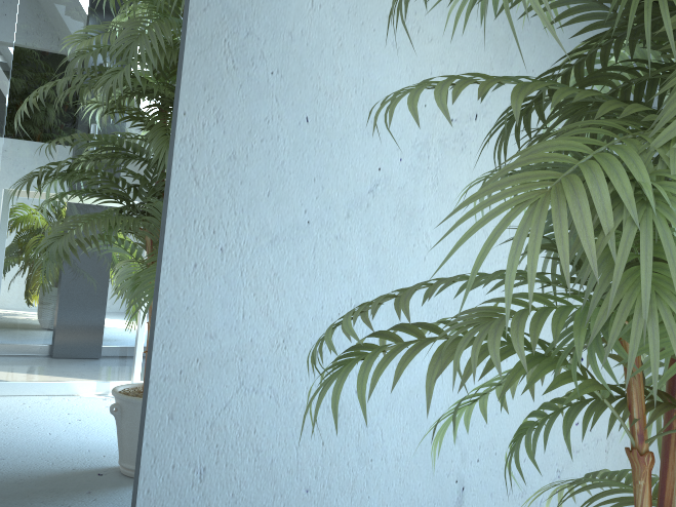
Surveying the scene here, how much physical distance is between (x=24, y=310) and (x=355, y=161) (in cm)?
76

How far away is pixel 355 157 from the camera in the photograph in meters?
2.05

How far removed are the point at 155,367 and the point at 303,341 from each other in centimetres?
33

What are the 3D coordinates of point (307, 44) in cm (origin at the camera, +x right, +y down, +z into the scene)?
(-7, -46, 198)

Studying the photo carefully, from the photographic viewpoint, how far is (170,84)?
6.10ft

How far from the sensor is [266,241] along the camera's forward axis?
77.5 inches

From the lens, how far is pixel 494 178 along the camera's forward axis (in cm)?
82

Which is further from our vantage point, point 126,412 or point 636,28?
point 126,412

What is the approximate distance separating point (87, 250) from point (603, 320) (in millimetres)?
1274

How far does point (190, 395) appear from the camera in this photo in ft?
6.29

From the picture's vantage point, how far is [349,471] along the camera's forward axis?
2110 mm

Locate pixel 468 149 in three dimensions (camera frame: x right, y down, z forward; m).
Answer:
(0.32, -0.25, 2.20)

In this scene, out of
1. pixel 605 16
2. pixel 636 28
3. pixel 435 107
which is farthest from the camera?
pixel 435 107

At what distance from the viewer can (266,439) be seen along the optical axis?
201 centimetres

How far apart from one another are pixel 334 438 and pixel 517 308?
585 mm

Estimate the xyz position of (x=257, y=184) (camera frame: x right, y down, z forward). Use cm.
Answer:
(-17, -15, 195)

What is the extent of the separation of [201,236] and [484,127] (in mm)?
768

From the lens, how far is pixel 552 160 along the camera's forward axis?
2.66 ft

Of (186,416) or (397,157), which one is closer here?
(186,416)

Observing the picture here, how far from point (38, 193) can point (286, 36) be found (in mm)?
607

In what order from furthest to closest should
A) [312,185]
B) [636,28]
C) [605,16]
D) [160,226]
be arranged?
[312,185] → [160,226] → [605,16] → [636,28]

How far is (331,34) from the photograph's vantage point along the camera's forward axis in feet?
6.57

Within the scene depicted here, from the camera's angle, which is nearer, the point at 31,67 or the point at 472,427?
the point at 31,67
